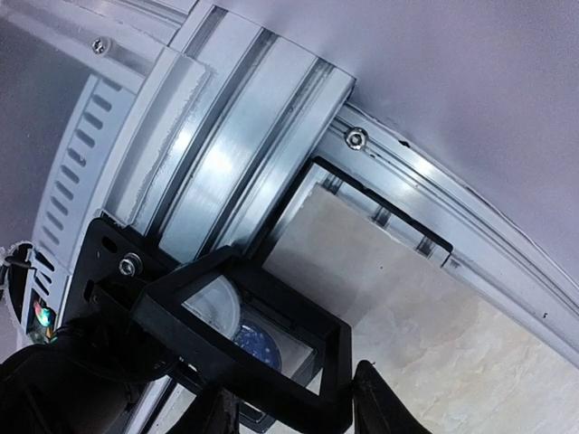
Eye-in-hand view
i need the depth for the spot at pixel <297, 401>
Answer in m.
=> Close to 0.075 m.
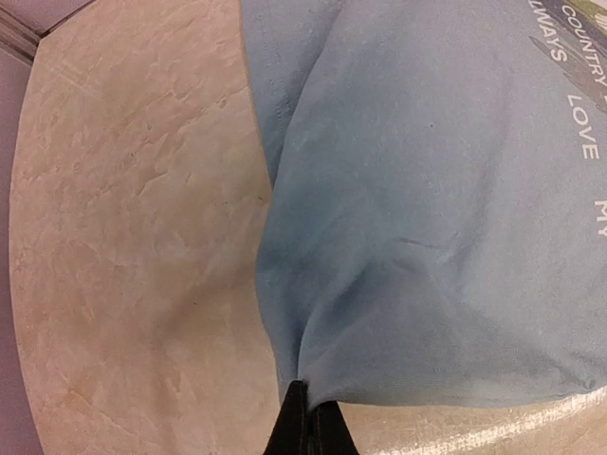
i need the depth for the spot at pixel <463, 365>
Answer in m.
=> Close to 0.146 m.
